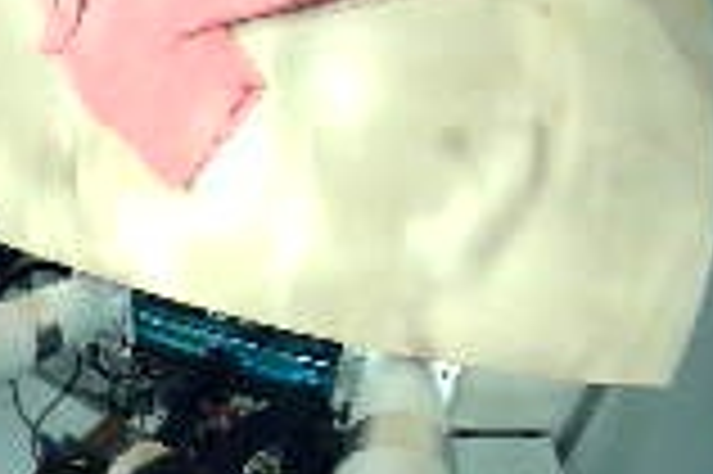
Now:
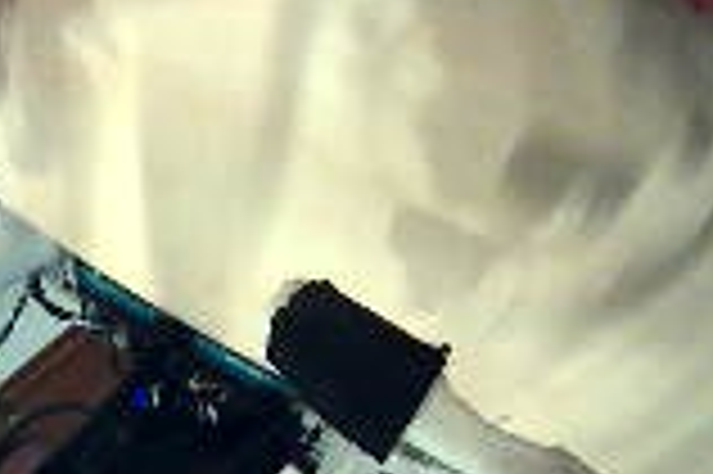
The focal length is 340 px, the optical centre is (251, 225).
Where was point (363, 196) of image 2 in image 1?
[340, 205]
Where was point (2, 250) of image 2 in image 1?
[86, 299]
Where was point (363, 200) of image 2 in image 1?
[340, 207]
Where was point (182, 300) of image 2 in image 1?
[246, 299]
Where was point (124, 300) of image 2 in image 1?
[178, 344]
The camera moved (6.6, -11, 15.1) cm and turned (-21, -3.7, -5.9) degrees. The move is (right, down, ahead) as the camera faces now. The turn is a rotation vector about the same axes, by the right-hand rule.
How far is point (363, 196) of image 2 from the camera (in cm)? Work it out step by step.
Same point in image 1: (340, 205)
Lens distortion: small
Without the rotation = (340, 205) rotated by (21, 3.7, 5.9) degrees = (382, 81)
Disparity in y = 81 - 196 = -115 px
Pixels from centre = 81 - 225 = -144 px
Depth = (focal length × move down - pixels from centre × move ahead) / disparity = (340 × (-11) - (-144) × 15.1) / (-115) = (-3740 - (-2174.4)) / (-115) = -1565.6 / (-115) = 13.6 cm
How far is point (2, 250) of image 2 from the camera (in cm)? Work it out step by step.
Same point in image 1: (86, 299)
Lens distortion: too large to triangulate
Depth ≈ 32.7 cm
